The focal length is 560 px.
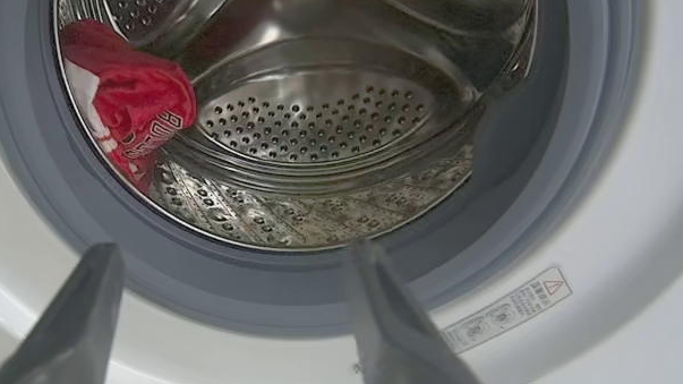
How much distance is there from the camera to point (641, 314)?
0.349m

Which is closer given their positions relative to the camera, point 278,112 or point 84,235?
point 84,235

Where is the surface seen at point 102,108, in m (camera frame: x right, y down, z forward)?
(-0.182, -0.065, 0.406)

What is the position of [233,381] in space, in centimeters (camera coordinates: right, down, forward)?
(-8.0, 14.3, 40.6)

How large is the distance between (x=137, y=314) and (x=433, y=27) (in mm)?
460

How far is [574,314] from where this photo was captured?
14.53 inches

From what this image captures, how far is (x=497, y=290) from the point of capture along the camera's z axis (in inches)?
14.39

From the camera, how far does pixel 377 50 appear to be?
67.8 centimetres

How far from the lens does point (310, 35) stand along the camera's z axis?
0.663m

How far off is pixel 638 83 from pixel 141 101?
32.0 centimetres

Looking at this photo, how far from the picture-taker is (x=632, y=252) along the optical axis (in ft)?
1.138

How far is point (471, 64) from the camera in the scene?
0.686 m

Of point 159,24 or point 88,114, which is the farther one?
point 159,24

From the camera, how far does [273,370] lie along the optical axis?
40.1 centimetres

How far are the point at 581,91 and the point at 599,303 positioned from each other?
0.138 metres

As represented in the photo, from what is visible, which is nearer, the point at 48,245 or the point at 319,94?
the point at 48,245

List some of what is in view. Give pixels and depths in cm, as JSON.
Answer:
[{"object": "clothes", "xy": [128, 104], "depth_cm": 40.9}]

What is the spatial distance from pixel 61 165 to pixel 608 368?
36.6 cm
